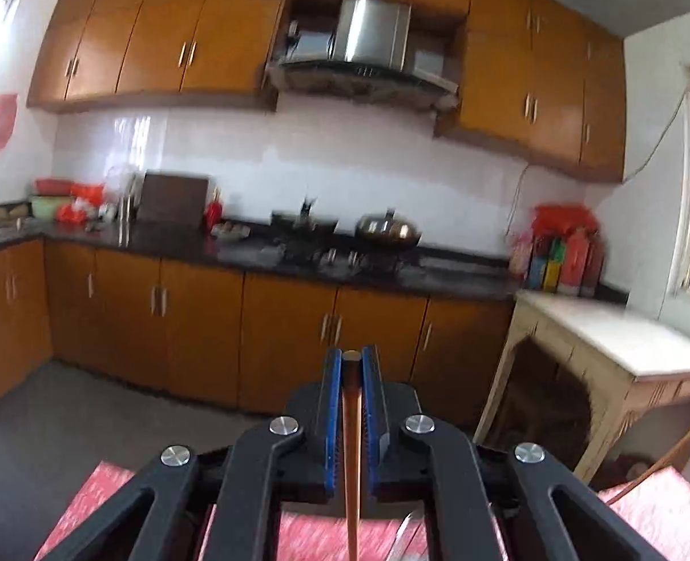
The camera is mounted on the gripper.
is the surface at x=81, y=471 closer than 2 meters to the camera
yes
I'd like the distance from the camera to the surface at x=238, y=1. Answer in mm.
approx. 1216 millimeters
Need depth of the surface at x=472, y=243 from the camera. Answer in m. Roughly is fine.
approx. 1.91 meters
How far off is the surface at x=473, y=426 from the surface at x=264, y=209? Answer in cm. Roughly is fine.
approx. 157 centimeters
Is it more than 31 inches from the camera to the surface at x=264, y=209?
yes
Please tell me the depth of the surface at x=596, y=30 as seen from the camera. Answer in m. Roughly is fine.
approx. 1.25 meters
